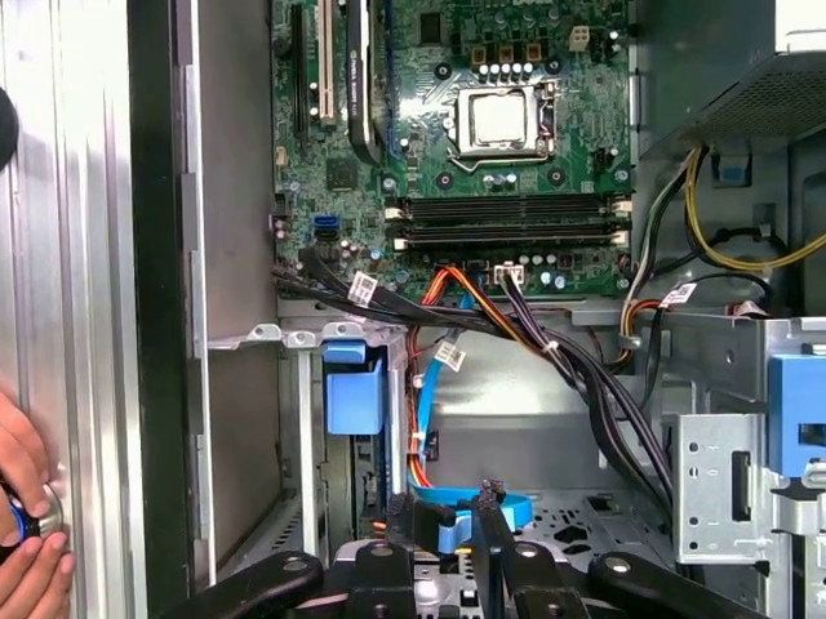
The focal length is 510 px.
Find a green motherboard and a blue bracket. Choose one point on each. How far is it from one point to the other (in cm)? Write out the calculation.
Green motherboard: pixel (452, 132), depth ≈ 34.7 cm
Blue bracket: pixel (795, 374), depth ≈ 19.0 cm
Gap across the image ≈ 18.8 cm
Depth gap = 34.7 - 19.0 = 15.7 cm
Straight-line distance = √(gap across the image² + depth gap²) = √(18.8² + 15.7²) = 24.5 cm
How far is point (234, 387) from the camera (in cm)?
29.4
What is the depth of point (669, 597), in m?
0.10
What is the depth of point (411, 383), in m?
0.30
